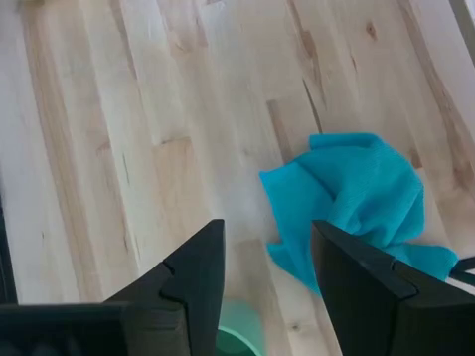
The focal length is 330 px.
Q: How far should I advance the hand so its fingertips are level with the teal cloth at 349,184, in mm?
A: 152 mm
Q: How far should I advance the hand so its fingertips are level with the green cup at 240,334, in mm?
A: 65 mm
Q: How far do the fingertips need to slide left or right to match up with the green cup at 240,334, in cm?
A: Left 1.3 cm
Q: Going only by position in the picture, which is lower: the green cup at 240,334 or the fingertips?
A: The green cup at 240,334
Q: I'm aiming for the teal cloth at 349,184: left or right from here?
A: Right
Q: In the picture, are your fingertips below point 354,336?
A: No
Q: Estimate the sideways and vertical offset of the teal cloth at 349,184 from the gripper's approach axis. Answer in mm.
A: Right 76 mm, down 44 mm
